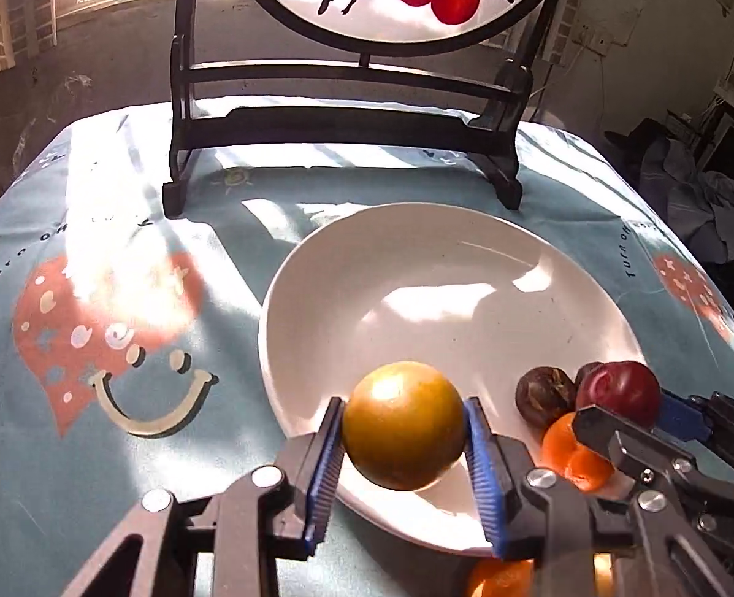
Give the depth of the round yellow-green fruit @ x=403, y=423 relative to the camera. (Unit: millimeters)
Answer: approximately 96mm
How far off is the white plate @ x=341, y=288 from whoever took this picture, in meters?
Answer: approximately 0.250m
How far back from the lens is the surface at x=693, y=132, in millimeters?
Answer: approximately 908mm
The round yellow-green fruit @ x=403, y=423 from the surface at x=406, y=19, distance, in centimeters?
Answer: approximately 33.9cm
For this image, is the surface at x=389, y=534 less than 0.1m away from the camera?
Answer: nope
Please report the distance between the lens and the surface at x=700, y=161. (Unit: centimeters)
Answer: approximately 98.3cm
